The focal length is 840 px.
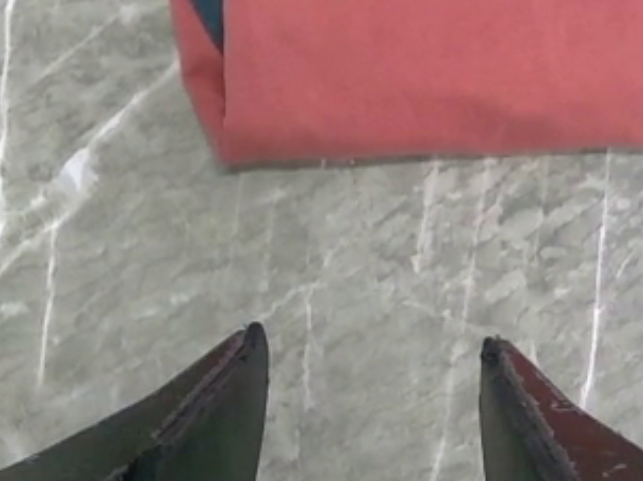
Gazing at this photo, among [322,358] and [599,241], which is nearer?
[322,358]

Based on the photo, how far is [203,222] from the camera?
0.34m

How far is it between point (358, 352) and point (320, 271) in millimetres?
39

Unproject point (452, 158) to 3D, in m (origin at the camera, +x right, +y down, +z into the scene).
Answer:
(0.062, -0.038, 0.388)

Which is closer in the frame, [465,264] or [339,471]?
[339,471]

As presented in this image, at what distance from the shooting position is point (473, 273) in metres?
0.39

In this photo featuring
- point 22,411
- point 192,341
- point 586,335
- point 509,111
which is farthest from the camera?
point 586,335

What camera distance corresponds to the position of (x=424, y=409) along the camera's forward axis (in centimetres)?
37.3

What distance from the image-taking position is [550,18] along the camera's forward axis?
37.8 cm

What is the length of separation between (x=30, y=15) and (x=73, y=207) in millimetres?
73

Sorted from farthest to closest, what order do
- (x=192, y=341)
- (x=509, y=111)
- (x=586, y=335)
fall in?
(x=586, y=335) → (x=509, y=111) → (x=192, y=341)

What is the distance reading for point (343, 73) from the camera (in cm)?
33.5

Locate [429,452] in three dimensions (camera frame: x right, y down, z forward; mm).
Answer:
(49, 96, 372)

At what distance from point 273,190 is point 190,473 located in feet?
0.85

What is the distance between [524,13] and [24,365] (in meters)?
0.26

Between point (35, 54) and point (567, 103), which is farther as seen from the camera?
point (567, 103)

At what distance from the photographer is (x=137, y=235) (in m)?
0.33

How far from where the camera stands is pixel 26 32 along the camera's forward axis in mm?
321

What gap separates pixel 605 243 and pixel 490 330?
8.5 cm

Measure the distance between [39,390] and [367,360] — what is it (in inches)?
5.22

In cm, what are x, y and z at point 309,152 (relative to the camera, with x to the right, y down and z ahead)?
(-0.4, -3.5, 33.7)

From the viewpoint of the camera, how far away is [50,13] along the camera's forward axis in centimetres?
32.5

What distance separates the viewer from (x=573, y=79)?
0.38m
